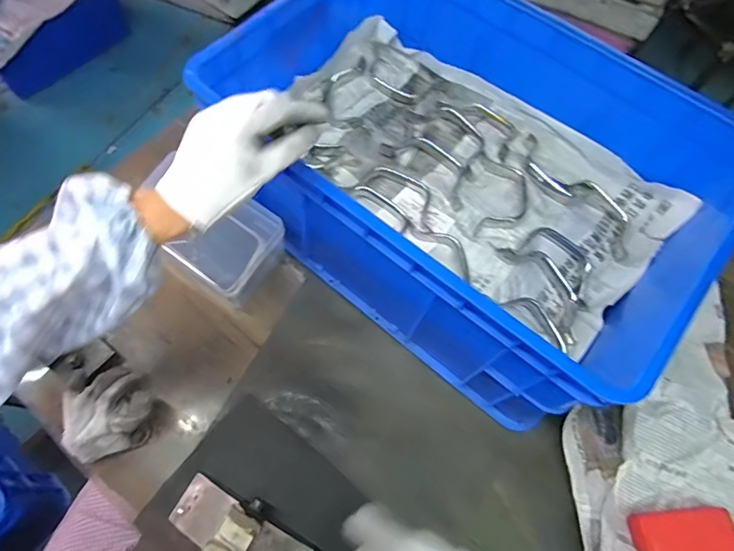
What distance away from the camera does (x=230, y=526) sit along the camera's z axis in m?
0.404

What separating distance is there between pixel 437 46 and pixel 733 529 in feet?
2.188

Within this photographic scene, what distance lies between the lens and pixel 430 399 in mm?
590

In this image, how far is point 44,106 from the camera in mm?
1695

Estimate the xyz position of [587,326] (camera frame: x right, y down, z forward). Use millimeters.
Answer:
(250, 60, 568)

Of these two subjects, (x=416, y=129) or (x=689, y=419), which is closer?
(x=689, y=419)

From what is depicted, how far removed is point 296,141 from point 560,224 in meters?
0.367

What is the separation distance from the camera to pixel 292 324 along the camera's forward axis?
0.613 meters

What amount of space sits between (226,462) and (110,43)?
6.204 feet

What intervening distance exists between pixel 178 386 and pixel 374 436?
24.4 cm

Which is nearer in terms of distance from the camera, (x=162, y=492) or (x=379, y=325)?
(x=162, y=492)

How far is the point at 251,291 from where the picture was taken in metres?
0.591

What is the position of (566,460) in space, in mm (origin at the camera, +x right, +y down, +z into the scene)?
(220, 206, 544)

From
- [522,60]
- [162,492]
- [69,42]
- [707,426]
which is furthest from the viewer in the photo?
[69,42]

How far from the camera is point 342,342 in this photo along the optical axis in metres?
0.620

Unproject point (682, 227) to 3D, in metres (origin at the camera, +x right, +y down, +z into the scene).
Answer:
(0.367, -0.056, 0.593)

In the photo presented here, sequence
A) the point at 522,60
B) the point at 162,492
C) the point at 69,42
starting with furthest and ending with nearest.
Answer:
1. the point at 69,42
2. the point at 522,60
3. the point at 162,492

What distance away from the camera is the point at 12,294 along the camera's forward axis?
303 millimetres

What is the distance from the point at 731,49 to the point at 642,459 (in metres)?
1.641

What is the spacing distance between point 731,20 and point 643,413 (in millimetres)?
1681

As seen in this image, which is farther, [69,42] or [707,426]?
[69,42]

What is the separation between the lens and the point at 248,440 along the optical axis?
526 millimetres

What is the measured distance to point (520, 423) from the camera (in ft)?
1.811
